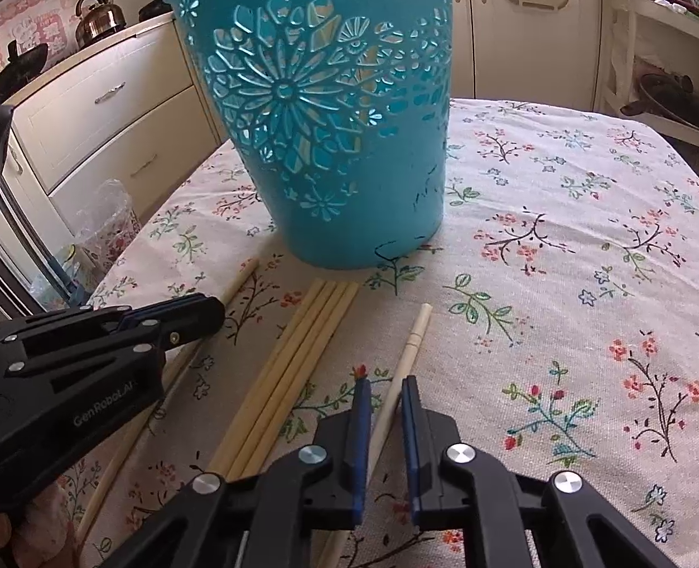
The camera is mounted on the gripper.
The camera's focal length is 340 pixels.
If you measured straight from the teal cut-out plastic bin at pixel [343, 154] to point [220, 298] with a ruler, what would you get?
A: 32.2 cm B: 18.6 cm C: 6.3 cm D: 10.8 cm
D
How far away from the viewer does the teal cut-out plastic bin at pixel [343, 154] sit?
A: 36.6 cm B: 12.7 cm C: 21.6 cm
B
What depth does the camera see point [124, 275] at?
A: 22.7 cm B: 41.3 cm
A
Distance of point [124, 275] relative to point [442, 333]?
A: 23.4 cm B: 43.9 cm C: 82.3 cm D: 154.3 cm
A
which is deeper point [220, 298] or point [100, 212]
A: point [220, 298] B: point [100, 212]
B
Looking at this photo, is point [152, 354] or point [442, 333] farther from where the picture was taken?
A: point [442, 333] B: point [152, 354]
A
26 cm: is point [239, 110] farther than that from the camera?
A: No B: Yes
A
